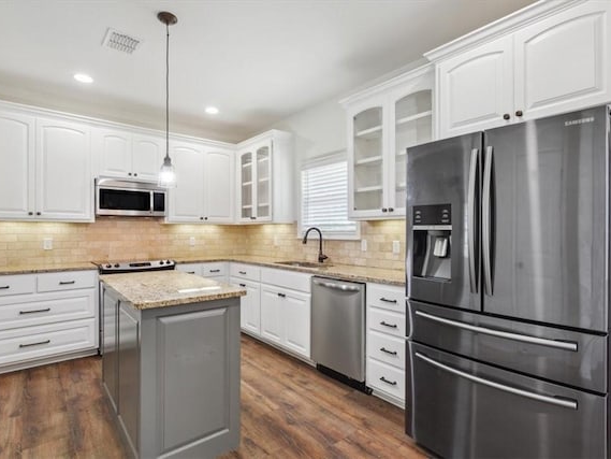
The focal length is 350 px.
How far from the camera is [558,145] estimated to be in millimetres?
1553

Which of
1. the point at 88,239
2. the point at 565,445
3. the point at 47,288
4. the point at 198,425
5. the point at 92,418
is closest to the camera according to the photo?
the point at 565,445

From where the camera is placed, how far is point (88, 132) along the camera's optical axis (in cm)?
371

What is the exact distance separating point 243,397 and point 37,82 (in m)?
3.56

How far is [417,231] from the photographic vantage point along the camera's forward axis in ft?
7.03

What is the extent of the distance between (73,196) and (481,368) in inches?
156

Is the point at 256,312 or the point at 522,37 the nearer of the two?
the point at 522,37

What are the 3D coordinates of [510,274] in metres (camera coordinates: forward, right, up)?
(1.69, 0.98, -0.22)

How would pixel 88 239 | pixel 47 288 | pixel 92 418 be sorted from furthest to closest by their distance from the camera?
pixel 88 239 → pixel 47 288 → pixel 92 418

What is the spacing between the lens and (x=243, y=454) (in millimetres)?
2010

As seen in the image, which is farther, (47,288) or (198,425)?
(47,288)

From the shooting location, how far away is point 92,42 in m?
2.66

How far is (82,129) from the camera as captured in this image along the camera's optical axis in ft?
12.0

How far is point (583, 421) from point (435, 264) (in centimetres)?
93

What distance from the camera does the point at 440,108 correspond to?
2.34m

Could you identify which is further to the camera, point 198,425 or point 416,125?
point 416,125

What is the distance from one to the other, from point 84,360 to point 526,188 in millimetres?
4007

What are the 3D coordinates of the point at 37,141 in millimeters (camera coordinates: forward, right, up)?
(3404, -2682, 880)

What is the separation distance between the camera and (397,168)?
2.90 metres

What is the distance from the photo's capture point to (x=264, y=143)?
4.34 metres

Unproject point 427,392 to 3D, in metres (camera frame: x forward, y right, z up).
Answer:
(2.02, 0.71, -0.94)

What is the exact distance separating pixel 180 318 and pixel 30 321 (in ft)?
7.65

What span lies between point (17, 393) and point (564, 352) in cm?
369
